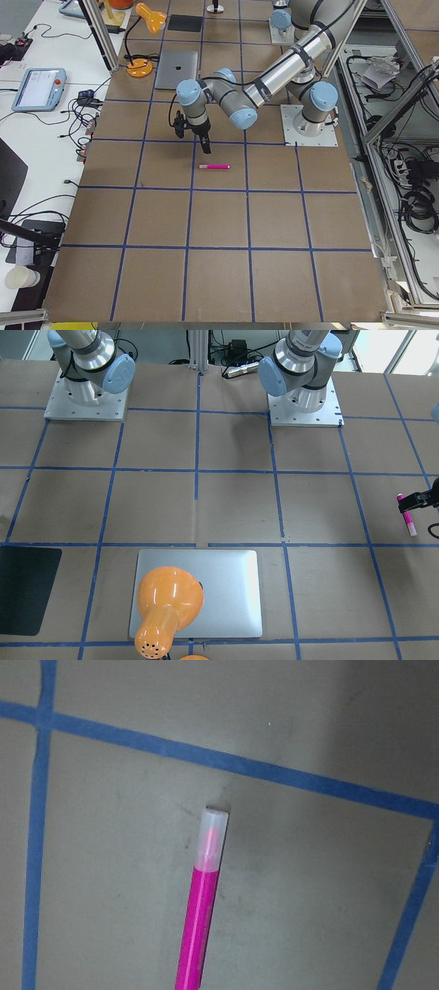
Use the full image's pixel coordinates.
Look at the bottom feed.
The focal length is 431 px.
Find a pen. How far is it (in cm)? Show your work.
Location: (198, 919)
Edges: (187, 903), (213, 908)
Apparent size = sqrt((213 - 187)^2 + (908 - 903)^2) = 26 px
Real size: about 1.7 cm
Depth = focal length * real size / apparent size = 431 * 1.7 / 26 = 28.2 cm
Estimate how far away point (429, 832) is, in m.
0.26
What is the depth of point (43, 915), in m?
0.29
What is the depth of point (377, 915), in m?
0.28
